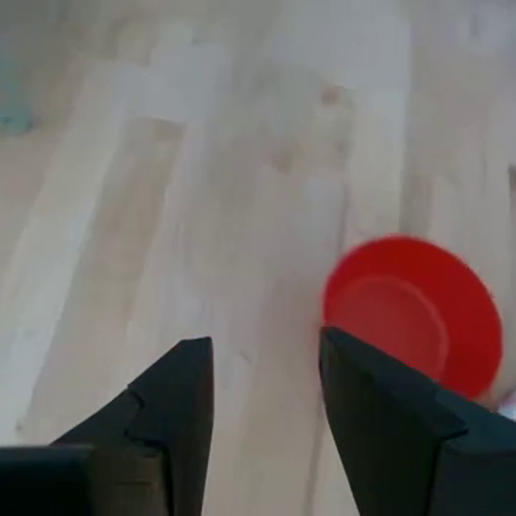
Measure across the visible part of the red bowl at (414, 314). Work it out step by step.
Actual span ≈ 11.3 cm
Opposite edges: (340, 263), (501, 347)
Span in the image = √((501 - 340)² + (347 - 263)²) = 182 px
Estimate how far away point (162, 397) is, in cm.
7.1
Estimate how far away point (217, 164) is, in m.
0.375
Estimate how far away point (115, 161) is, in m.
0.368
